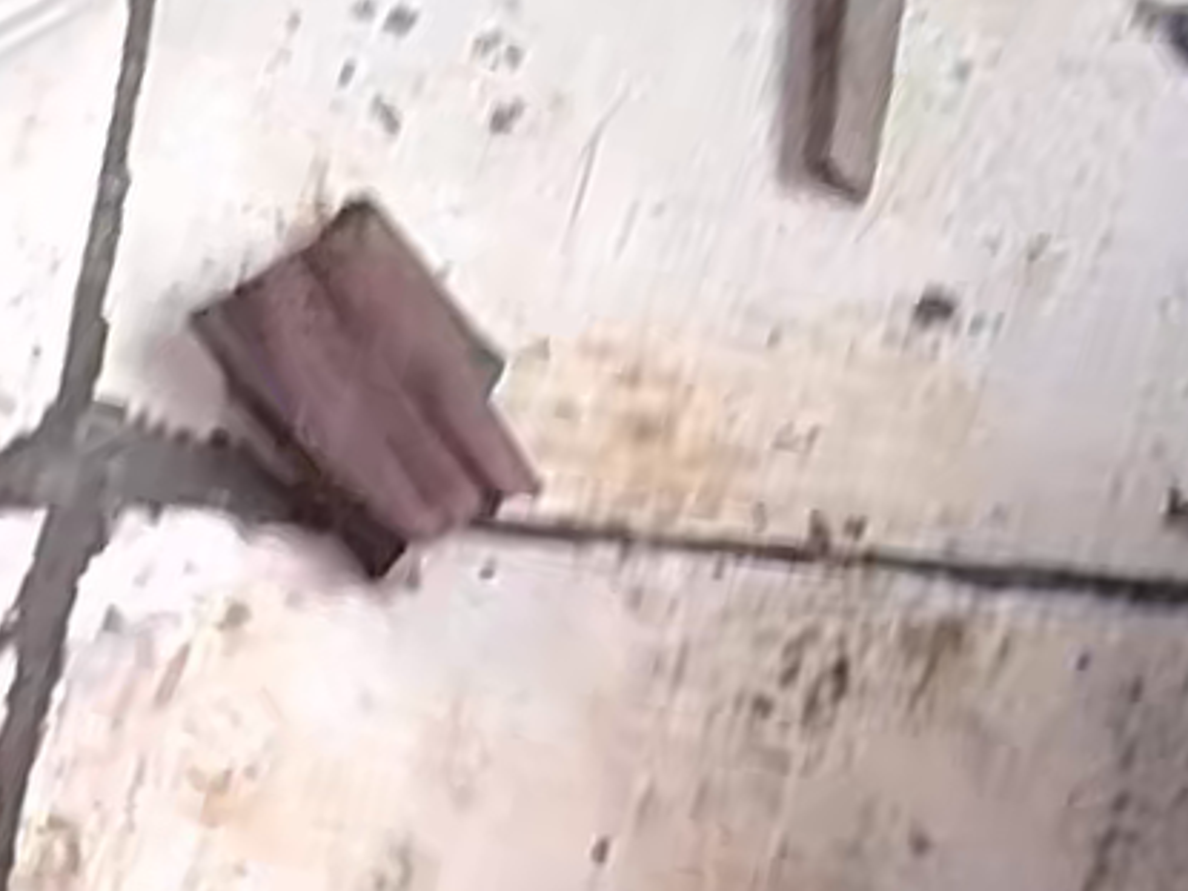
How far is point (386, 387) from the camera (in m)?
0.61
